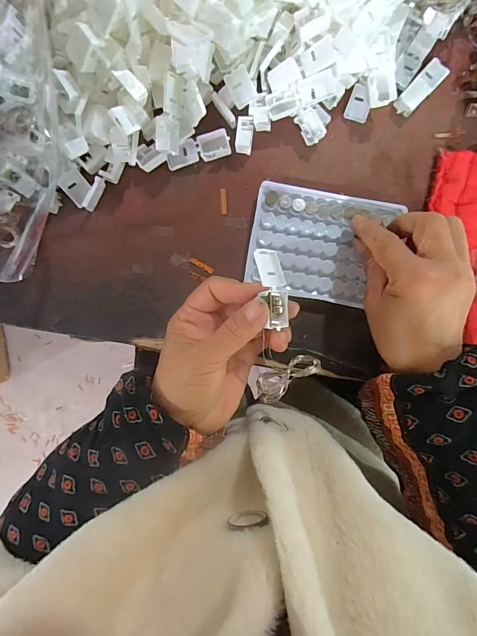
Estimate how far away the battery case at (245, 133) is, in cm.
30.0
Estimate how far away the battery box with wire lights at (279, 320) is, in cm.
24.7
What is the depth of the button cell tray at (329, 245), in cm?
30.8
